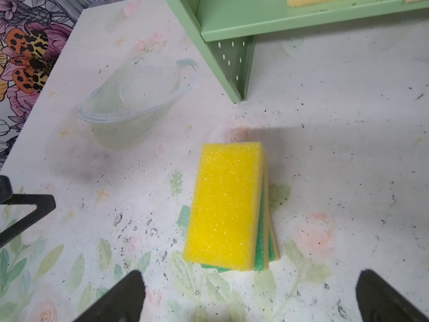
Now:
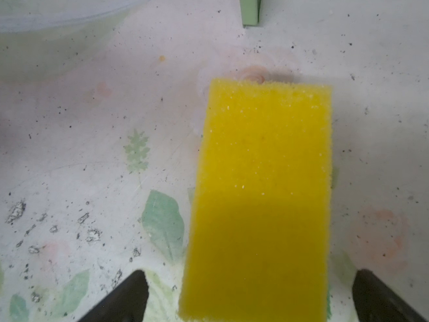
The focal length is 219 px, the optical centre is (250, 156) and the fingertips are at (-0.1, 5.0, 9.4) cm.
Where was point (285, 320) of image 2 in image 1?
[230, 262]
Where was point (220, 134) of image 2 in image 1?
[205, 172]
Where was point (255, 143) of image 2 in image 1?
[221, 176]
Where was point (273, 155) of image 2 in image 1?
[229, 181]
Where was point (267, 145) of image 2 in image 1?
[226, 176]
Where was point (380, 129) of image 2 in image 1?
[319, 159]
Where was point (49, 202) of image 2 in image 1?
[133, 213]
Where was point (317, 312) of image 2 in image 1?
[245, 256]
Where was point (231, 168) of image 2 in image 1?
[209, 191]
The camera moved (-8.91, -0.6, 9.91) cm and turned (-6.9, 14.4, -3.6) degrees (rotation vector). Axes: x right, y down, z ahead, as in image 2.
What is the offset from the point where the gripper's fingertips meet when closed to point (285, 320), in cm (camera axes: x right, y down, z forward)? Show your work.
In image 1: (230, 262)
Lens distortion: small
With the camera's turn undone = (230, 262) rotated by (6.9, -14.4, 3.6) degrees = (168, 233)
Disparity in x = 168 - 285 = -117 px
Pixels from centre = 168 - 250 = -82 px
Depth = (focal length · move right - pixels from centre · move ahead) / disparity = (219 · (-8.91) - (-82) · 9.91) / (-117) = (-1951.29 - (-812.62)) / (-117) = -1138.67 / (-117) = 9.7 cm
Right of the camera ≈ 1.6 cm
Down from the camera ≈ 6.8 cm
Offset = (right, down, depth) - fingertips = (1.6, 6.8, 9.7) - (-0.1, 5.0, 9.4) = (1.7, 1.8, 0.3) cm
Is that point where the fingertips would close? maybe
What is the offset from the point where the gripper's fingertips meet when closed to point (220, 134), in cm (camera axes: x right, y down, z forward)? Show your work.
In image 1: (205, 172)
Lens distortion: small
With the camera's turn undone = (205, 172) rotated by (6.9, -14.4, 3.6) degrees = (143, 141)
Disparity in x = 143 - 220 = -77 px
Pixels from centre = 143 - 250 = -107 px
Depth = (focal length · move right - pixels from centre · move ahead) / disparity = (219 · (-8.91) - (-107) · 9.91) / (-77) = (-1951.29 - (-1060.37)) / (-77) = -890.92 / (-77) = 11.6 cm
Right of the camera = (x - centre x) · depth / focal length = (220 - 250) · 11.6 / 219 = -1.6 cm
Down from the camera = (y - centre y) · depth / focal length = (134 - 156) · 11.6 / 219 = -1.2 cm
Offset = (right, down, depth) - fingertips = (-1.6, -1.2, 11.6) - (-0.1, 5.0, 9.4) = (-1.5, -6.2, 2.2) cm
Is that point where the fingertips would close? no
